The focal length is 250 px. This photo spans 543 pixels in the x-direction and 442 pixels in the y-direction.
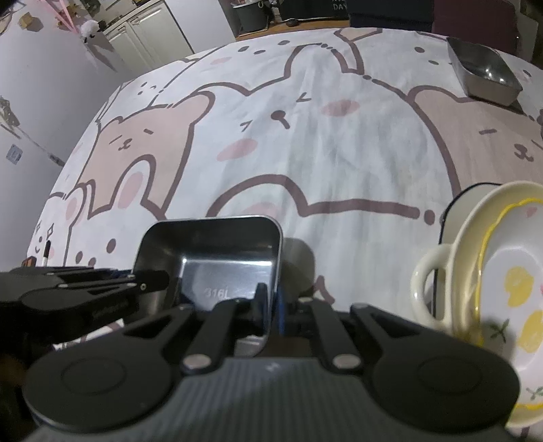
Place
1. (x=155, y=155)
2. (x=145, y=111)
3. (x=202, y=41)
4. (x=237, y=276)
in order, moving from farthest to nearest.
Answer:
1. (x=202, y=41)
2. (x=145, y=111)
3. (x=155, y=155)
4. (x=237, y=276)

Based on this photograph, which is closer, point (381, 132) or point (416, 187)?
point (416, 187)

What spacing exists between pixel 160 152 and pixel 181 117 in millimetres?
76

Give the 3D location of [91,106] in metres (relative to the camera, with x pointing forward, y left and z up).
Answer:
(0.762, 0.760, 0.521)

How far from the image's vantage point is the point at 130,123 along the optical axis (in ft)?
1.411

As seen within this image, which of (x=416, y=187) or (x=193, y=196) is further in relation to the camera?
(x=193, y=196)

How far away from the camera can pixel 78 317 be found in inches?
3.98

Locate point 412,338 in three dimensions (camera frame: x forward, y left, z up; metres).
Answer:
(0.060, -0.041, -0.031)

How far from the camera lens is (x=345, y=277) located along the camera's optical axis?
0.201 metres

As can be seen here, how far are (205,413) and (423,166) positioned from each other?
10.59 inches

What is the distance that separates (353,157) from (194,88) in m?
0.342

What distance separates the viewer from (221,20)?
4.900ft

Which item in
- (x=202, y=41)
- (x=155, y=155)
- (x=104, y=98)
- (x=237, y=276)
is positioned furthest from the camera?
(x=202, y=41)

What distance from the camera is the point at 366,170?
238mm

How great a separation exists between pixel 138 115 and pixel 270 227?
0.446 m

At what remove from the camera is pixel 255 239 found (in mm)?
202

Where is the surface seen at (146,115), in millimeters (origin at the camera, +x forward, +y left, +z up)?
(420, 251, 229)

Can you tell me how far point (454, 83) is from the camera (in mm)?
257

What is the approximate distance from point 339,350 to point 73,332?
0.135 m

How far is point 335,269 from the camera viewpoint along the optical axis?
20.7 cm

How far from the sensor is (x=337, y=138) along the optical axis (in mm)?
264

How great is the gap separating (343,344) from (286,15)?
2.266m

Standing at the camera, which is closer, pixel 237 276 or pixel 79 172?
pixel 237 276
